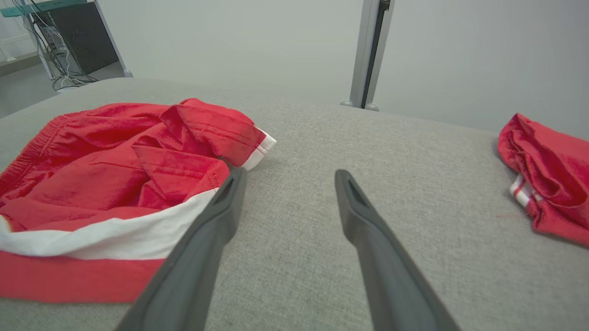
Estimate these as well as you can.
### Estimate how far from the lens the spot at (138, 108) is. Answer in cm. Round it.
The camera is 26 centimeters from the spot at (138, 108).

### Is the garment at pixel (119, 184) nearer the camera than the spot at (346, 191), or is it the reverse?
The spot at (346, 191) is in front.

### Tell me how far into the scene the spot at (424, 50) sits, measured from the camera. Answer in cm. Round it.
It's about 50 centimeters away.

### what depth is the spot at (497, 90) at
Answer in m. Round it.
The spot at (497, 90) sits about 0.48 meters away.

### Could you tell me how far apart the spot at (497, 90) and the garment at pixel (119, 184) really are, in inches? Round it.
Around 27 inches, point to point.

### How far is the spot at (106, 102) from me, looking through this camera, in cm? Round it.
The camera is 39 centimeters from the spot at (106, 102).

